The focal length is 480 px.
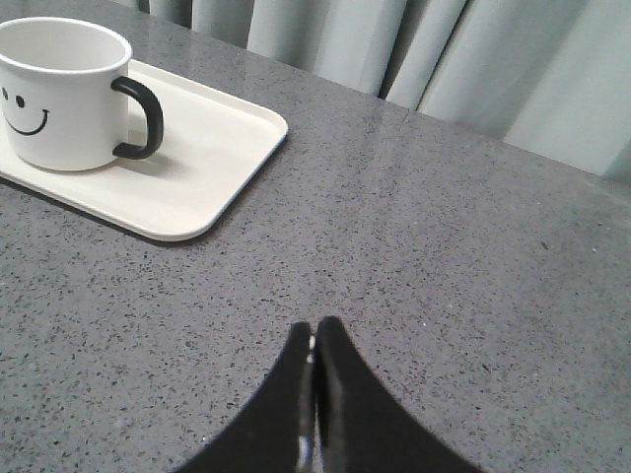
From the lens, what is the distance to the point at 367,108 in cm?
58.5

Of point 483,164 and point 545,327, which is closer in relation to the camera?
point 545,327

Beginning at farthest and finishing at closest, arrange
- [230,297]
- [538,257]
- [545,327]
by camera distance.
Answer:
1. [538,257]
2. [545,327]
3. [230,297]

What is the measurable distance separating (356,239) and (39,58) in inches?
11.27

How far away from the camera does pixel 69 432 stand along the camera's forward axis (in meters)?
0.239

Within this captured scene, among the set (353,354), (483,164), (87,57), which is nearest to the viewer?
(353,354)

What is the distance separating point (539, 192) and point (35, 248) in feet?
1.543

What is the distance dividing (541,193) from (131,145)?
0.410 metres

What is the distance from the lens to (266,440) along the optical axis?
6.7cm

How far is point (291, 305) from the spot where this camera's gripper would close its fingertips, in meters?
0.213

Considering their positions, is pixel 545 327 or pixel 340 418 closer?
pixel 340 418

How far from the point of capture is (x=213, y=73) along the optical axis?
569 millimetres

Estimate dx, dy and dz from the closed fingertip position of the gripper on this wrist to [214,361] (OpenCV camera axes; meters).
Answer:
(-0.060, 0.047, 0.168)

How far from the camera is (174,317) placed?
300 mm

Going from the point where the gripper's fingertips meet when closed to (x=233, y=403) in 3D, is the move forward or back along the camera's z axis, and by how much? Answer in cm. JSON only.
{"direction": "forward", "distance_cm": 15.1}

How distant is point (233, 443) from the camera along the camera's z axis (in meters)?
0.067

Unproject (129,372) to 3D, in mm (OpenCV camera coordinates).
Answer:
(-100, 81, 268)

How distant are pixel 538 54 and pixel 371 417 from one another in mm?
589

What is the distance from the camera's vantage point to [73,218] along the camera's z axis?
13.63 inches

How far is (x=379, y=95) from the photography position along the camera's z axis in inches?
24.99

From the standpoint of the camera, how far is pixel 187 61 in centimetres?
57.7

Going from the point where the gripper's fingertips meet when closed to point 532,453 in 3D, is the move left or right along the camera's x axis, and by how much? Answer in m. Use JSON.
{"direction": "right", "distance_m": 0.125}

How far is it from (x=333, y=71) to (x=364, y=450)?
612 mm

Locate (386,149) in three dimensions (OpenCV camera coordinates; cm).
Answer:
(8.0, -8.1, 52.1)

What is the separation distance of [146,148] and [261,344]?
0.180 m

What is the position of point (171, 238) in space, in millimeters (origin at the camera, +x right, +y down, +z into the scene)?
(-99, 10, 339)
